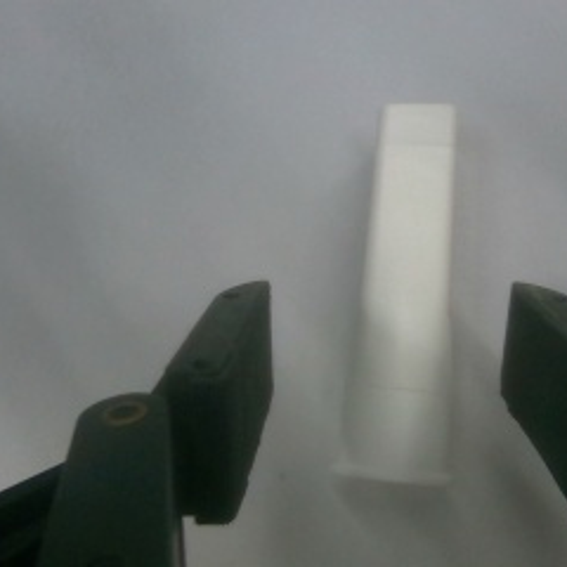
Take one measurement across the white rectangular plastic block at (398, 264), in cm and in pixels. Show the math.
Actual size ≈ 8.8 cm
Endpoints: (391, 479), (404, 104)
Size in the image = √((404 − 391)² + (479 − 104)²) = 375 px
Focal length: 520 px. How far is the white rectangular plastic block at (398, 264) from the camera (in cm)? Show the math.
Distance from the camera = focal length × actual size / size in the image = 520 × 8.8 / 375 = 12.2 cm
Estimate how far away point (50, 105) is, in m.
0.169
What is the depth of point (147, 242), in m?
0.151
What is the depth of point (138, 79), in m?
0.166
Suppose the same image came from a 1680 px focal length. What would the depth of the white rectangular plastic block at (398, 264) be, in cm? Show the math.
Distance from the camera = focal length × actual size / size in the image = 1680 × 8.8 / 375 = 39.4 cm
